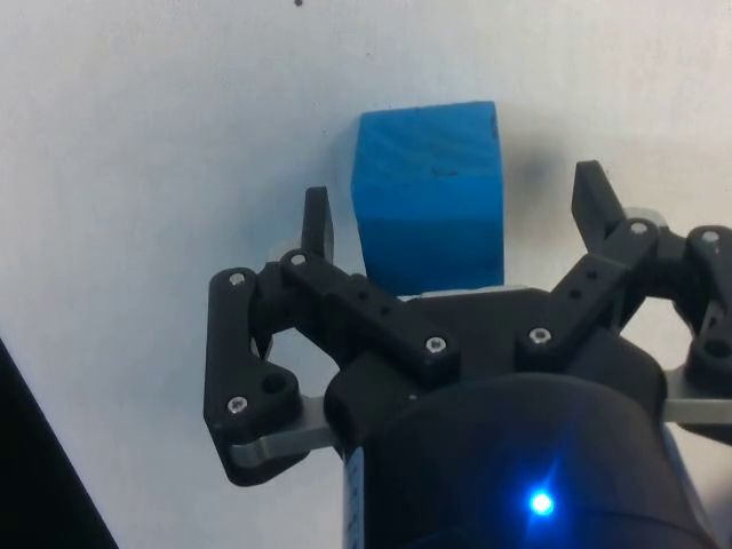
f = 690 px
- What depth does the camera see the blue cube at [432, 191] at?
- Approximately 0.220 metres
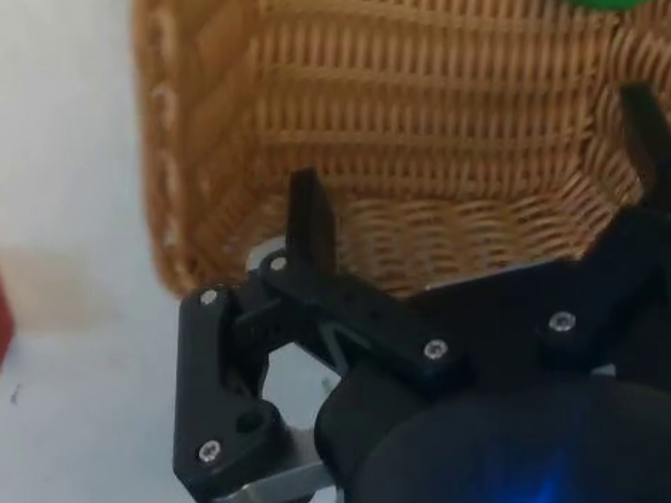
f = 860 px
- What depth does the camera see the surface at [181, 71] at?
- Approximately 0.264 metres
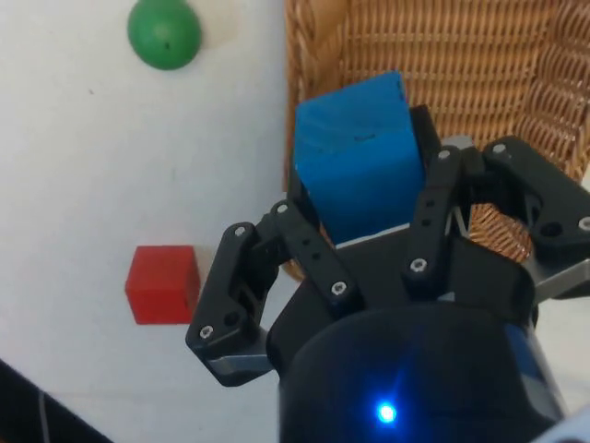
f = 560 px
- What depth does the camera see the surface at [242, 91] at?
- Approximately 0.393 metres
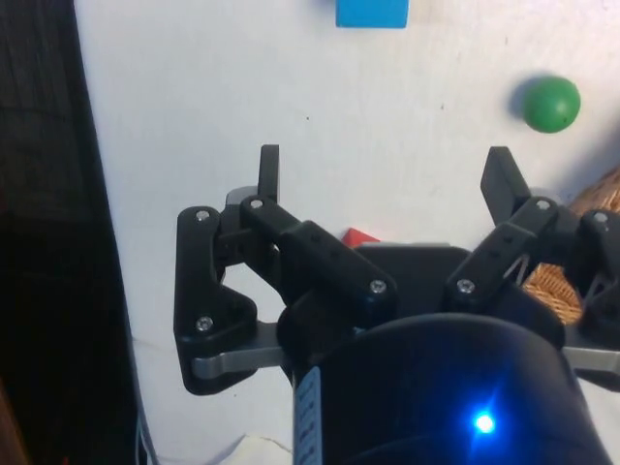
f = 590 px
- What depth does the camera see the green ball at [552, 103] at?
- Approximately 0.451 metres
